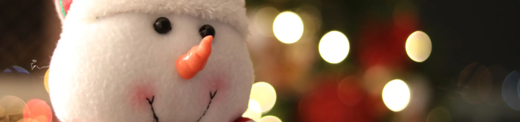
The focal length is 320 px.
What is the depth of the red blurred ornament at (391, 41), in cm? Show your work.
Opposite edges: (364, 29), (416, 29)
Physical size ≈ 11.9 cm
Size in the image = 416 - 364 = 52 px
Depth = focal length * physical size / size in the image = 320 * 11.9 / 52 = 73.2 cm
